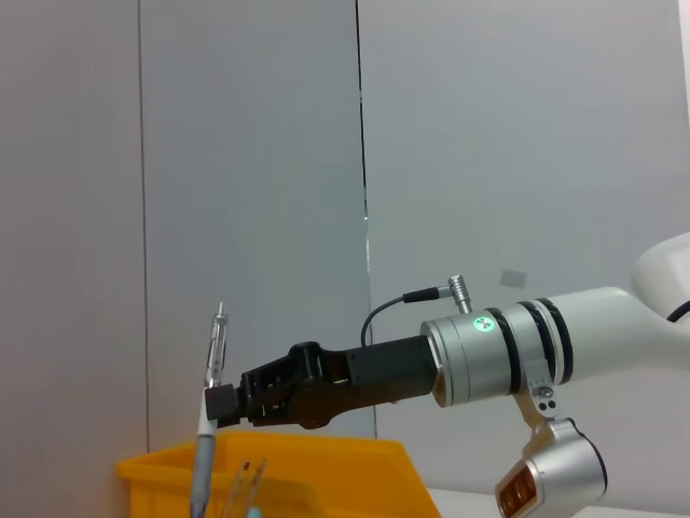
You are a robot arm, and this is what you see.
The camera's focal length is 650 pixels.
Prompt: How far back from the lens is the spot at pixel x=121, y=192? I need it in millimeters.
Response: 550 mm

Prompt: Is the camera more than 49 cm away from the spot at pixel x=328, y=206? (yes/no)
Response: yes

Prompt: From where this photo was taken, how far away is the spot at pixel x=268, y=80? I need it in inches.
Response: 29.6 in

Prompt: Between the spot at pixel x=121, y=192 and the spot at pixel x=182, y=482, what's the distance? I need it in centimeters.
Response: 23.9 cm

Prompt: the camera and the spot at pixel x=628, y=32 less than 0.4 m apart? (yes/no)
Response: no

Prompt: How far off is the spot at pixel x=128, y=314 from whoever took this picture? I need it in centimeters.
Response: 54.6 cm

